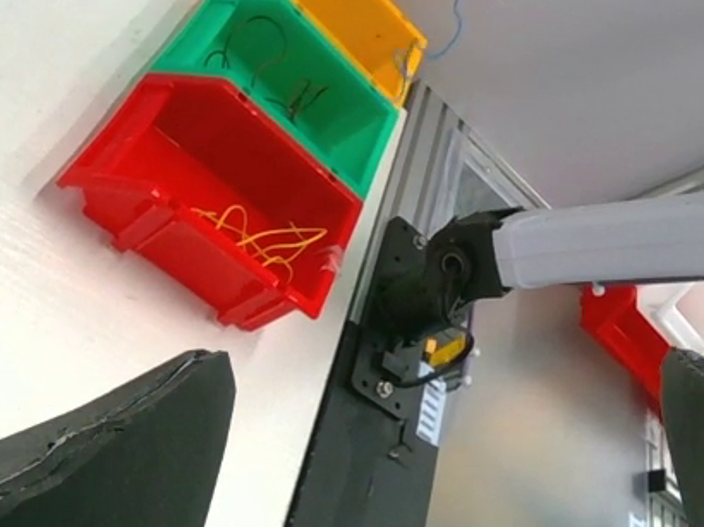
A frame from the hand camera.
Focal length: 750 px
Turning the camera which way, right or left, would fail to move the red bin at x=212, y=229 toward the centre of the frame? Right.
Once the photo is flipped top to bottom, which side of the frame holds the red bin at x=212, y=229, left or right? Left.
